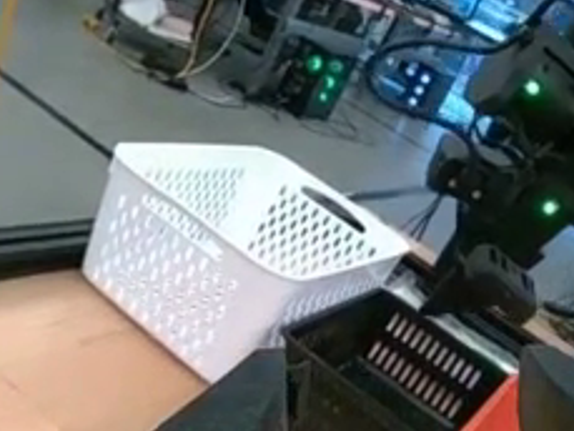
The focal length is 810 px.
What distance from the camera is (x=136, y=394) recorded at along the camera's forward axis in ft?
1.41

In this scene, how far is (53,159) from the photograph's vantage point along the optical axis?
9.581 ft

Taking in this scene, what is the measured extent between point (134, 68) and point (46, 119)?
1.29 m

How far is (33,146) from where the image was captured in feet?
9.62

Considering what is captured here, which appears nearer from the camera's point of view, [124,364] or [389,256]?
[124,364]

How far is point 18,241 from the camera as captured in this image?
1.575 feet

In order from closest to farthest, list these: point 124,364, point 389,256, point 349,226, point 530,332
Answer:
point 124,364
point 389,256
point 349,226
point 530,332

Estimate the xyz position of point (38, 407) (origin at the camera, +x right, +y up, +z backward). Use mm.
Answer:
(-117, -91, -386)

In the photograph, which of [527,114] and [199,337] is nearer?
[199,337]

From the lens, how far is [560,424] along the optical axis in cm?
8.9

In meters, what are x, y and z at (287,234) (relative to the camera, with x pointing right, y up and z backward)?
(0.001, -0.015, -0.632)

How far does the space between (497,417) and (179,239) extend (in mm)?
221

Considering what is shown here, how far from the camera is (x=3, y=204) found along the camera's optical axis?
2.47 m

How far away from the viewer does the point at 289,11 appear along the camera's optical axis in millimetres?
4926

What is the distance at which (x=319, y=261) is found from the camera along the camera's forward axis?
61.9cm

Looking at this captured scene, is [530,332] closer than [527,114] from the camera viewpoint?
No

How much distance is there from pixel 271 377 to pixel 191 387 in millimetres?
376

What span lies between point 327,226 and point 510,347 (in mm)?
211

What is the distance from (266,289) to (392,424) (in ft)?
0.32

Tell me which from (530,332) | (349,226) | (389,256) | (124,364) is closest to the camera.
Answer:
(124,364)

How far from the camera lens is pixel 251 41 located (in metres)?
5.05

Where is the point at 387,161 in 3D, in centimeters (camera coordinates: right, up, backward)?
(62.1, 32.9, -498.6)

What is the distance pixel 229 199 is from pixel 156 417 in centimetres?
23.9
